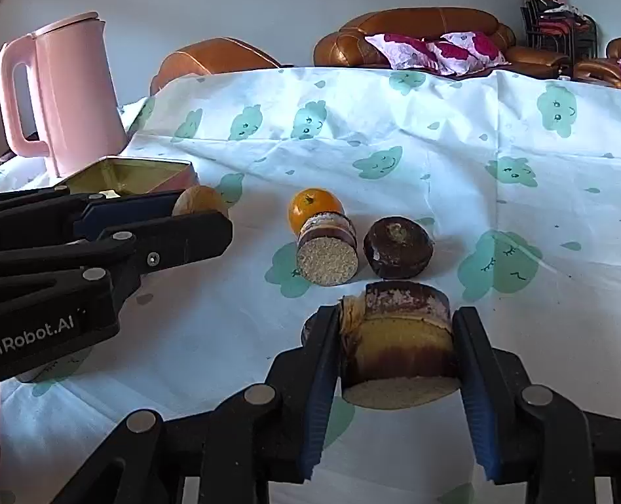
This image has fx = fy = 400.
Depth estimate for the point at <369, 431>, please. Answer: About 14.8 centimetres.
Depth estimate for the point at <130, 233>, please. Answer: About 12.6 centimetres.
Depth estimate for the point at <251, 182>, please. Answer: About 36.3 centimetres.
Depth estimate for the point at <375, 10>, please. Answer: About 274.6 centimetres.
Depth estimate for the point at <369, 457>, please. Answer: About 13.8 centimetres.
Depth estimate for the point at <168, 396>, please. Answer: About 17.7 centimetres.
